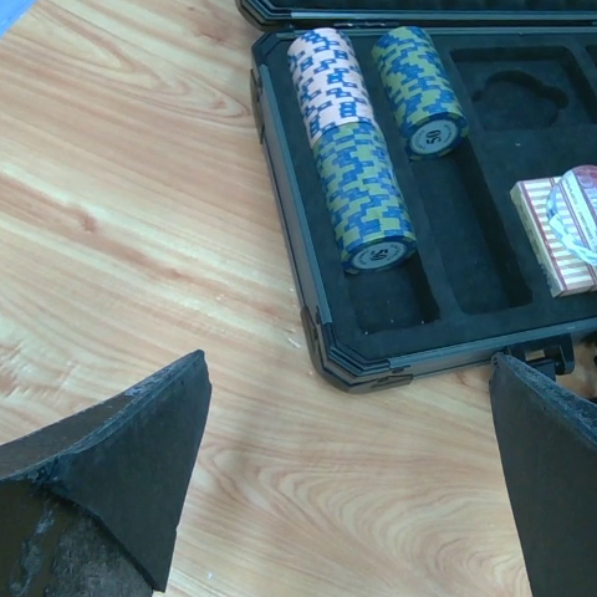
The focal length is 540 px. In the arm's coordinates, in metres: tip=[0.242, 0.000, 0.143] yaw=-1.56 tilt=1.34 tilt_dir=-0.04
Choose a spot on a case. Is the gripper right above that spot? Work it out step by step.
Case: at (570, 102)
Spot straight below the gripper: (298, 452)
Offset right in the image ~ 0.164 m
Offset up in the image ~ 0.224 m
Image right, in the arm's axes = (cos(yaw), sin(yaw)) = (cos(-1.56), sin(-1.56)) = (0.011, -1.000)
Image up, in the arm's axes = (-sin(yaw), cos(yaw)) = (1.000, 0.011)
Move = offset right * image right + offset up * image up = 0.164 * (0.011, -1.000) + 0.224 * (1.000, 0.011) = (0.226, -0.162) m
New position = tip + move = (0.242, 0.000) + (0.226, -0.162) = (0.468, -0.162) m
Length of the move = sqrt(0.226**2 + (-0.162)**2) = 0.278 m
Lined up (within 0.02 m)? 0.278 >= 0.02, so no
